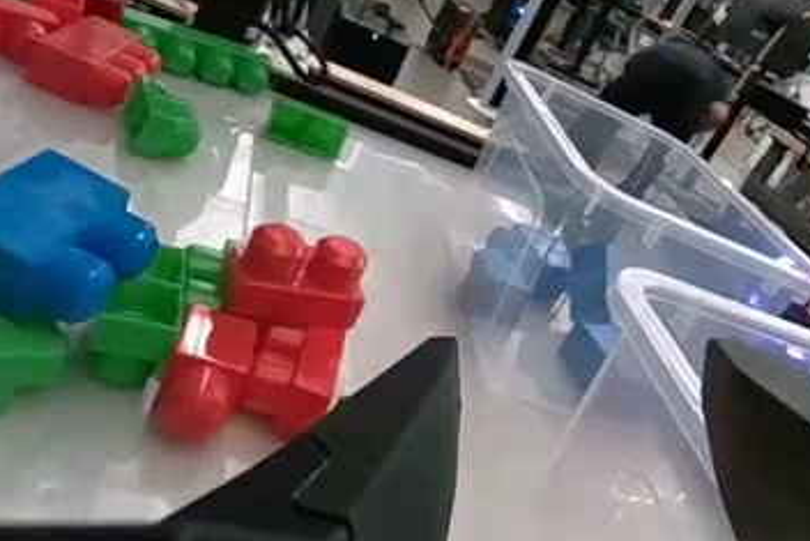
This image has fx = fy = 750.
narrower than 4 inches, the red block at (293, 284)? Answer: yes
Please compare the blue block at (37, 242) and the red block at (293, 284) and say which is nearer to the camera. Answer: the blue block
